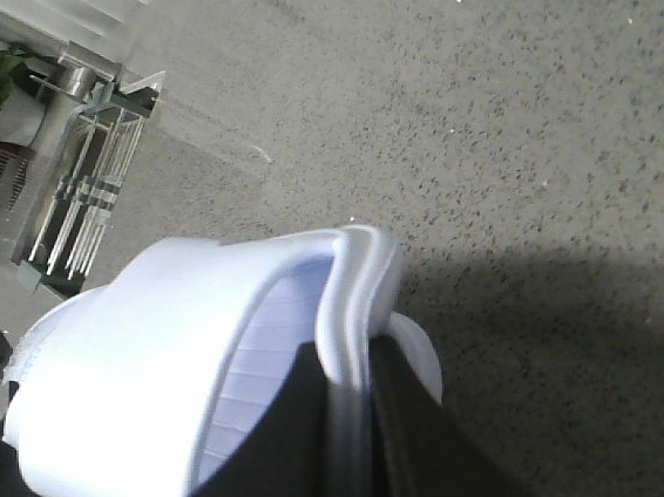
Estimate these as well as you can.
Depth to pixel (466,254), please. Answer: 28.2 centimeters
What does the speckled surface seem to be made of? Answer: It looks like stone or a stone-like composite.
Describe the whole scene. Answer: A blurry, curved white object fills the lower left, with a dark shape at the bottom beside it. Behind it is a speckled grey surface, partly in shadow on the right. At the upper left there are parallel metal bars and clear, see-through material.
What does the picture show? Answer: A smooth, curved white object is seen close up over a speckled grey surface, with a clear item and metal bars behind it.
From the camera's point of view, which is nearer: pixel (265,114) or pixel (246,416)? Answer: pixel (246,416)
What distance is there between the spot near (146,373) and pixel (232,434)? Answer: 3.2 centimeters
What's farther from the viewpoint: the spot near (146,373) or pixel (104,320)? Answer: pixel (104,320)
